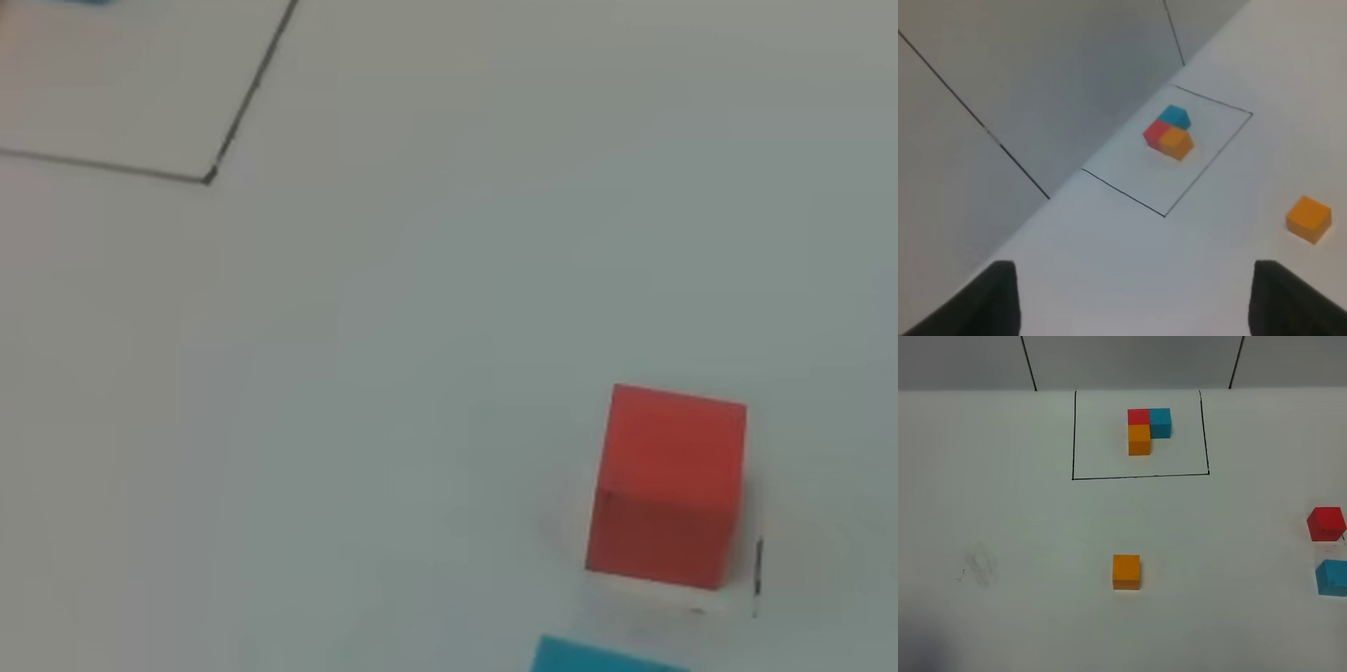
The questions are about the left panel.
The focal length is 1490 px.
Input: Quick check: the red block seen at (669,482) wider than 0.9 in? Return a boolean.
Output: true
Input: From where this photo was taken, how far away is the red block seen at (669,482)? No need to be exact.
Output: About 16 in from the camera.
